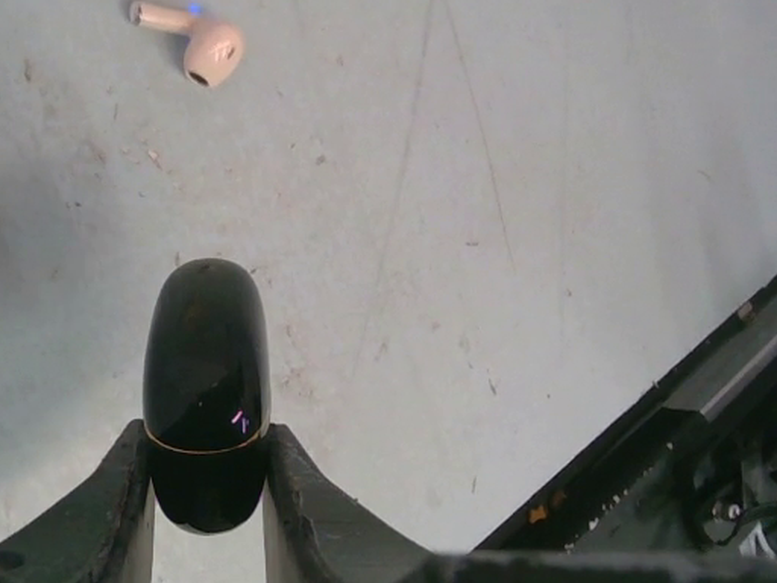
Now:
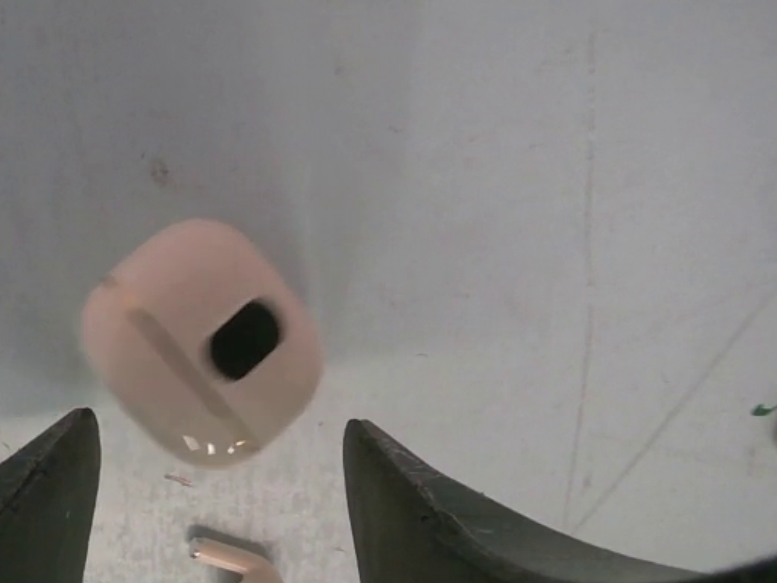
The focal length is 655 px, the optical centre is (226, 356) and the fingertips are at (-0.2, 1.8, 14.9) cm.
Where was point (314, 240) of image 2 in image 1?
out of view
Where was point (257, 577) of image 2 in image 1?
[199, 28]
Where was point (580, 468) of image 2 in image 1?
out of view
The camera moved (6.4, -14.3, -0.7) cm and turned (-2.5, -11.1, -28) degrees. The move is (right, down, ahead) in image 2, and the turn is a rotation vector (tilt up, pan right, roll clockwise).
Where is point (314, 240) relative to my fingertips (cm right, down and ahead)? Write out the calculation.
In image 1: out of view, so can't triangulate
Depth by eye ≈ 15.8 cm
Right of the camera = (x - centre x) · depth / focal length = (314 - 226) · 15.8 / 655 = 2.1 cm
Down from the camera = (y - centre y) · depth / focal length = (240 - 356) · 15.8 / 655 = -2.8 cm
From the fingertips = (right, down, depth) - fingertips = (2.1, -2.8, 15.8) - (-0.2, 1.8, 14.9) = (2.3, -4.6, 0.9) cm
Would the fingertips close on that exact spot? no
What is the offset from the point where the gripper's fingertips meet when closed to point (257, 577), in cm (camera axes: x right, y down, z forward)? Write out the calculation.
In image 1: (199, 28)
Lens distortion: small
Without the rotation = (199, 28) rotated by (2.5, 11.1, 28) degrees = (497, 39)
Shift in y = 39 - 577 = -538 px
Pixels from centre = 39 - 356 = -317 px
Depth = (focal length · move down - pixels from centre · move ahead) / shift = (655 · (-14.3) - (-317) · (-0.7)) / (-538) = (-9366.5 - 221.9) / (-538) = -9588.4 / (-538) = 17.8 cm
Right of the camera = (x - centre x) · depth / focal length = (257 - 226) · 17.8 / 655 = 0.8 cm
Down from the camera = (y - centre y) · depth / focal length = (577 - 356) · 17.8 / 655 = 6.0 cm
From the fingertips = (right, down, depth) - fingertips = (0.8, 6.0, 17.8) - (-0.2, 1.8, 14.9) = (1.0, 4.2, 2.9) cm
Would the fingertips close on that exact spot? no
